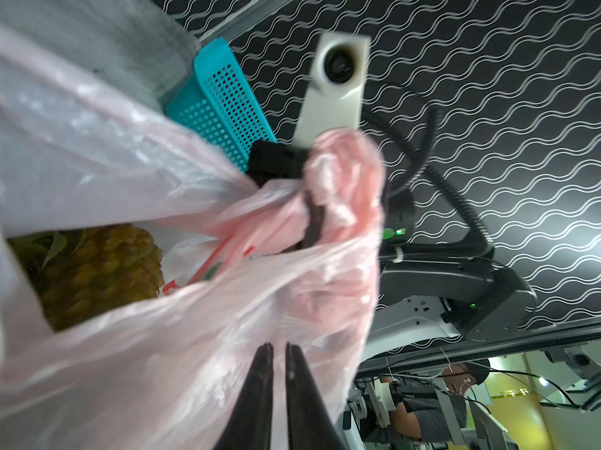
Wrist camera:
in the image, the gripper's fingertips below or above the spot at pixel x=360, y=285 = below
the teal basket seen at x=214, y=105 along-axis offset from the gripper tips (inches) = 15.0
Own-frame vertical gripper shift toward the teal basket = up
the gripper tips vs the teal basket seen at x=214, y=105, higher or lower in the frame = lower
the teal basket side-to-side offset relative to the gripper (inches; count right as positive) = -4.2
